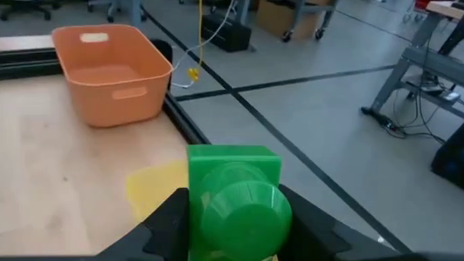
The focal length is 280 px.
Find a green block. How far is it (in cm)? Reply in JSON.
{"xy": [241, 210], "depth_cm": 7.3}
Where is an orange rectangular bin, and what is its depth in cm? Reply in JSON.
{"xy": [116, 70], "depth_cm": 52.4}
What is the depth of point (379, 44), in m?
3.559
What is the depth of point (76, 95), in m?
0.364
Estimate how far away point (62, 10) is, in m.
3.189
